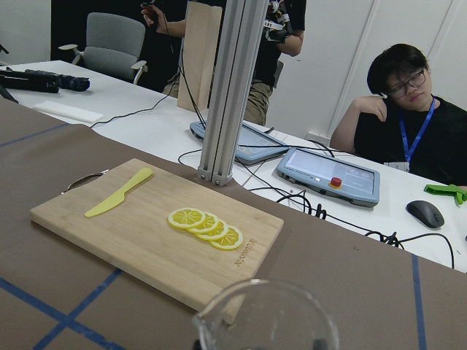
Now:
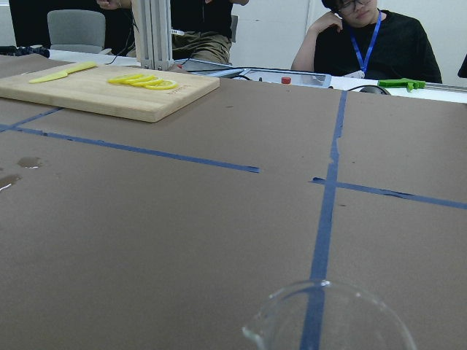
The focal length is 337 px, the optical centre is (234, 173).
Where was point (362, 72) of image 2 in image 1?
[407, 164]
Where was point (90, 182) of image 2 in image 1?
out of view
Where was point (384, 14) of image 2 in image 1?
[438, 102]
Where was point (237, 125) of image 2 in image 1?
[314, 340]
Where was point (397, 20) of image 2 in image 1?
[450, 112]
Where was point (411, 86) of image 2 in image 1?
[460, 198]
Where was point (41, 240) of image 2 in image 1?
out of view
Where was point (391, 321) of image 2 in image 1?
out of view
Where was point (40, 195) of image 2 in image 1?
out of view
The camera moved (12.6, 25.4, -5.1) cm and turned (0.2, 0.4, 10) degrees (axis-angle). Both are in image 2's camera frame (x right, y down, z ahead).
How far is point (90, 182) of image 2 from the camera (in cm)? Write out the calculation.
Same point in image 1: out of view, so can't triangulate
Depth ≈ 31.3 cm
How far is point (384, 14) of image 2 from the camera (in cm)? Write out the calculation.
Same point in image 1: (438, 102)
Lens distortion: small
Without the rotation = (438, 102) rotated by (-0.2, -0.4, -10) degrees = (419, 70)
Parallax in y = 70 - 14 = 56 px
Pixels from centre = 70 - 173 = -103 px
Depth = (focal length * move down - pixels from centre * move ahead) / parallax = (337 * 25.4 - (-103) * (-5.1)) / 56 = (8559.8 - 525.3) / 56 = 8034.5 / 56 = 143.5 cm
